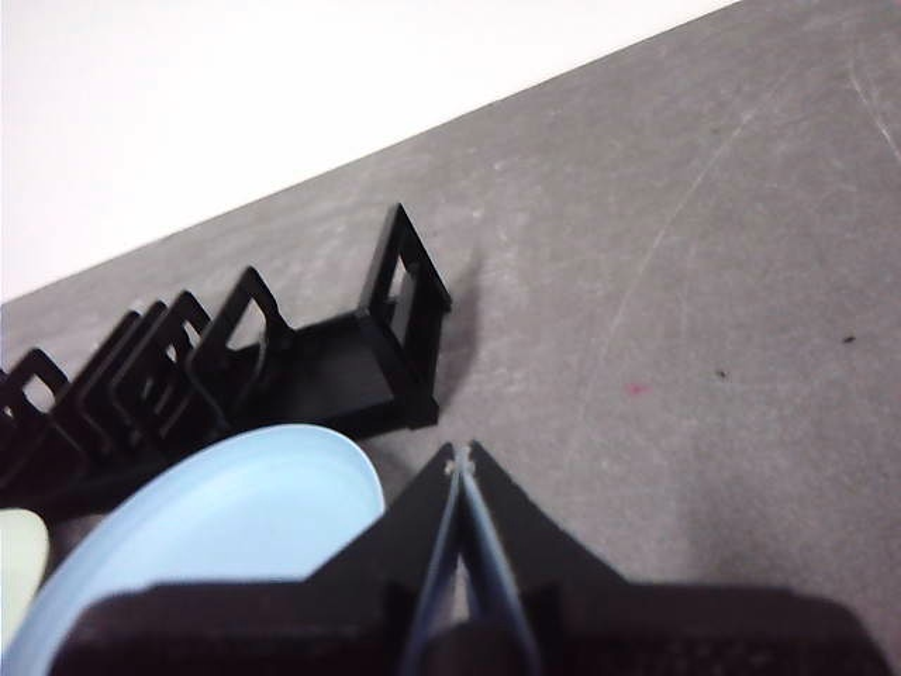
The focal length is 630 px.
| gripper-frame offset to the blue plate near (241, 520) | 111 mm to the left, 132 mm down, 153 mm forward |
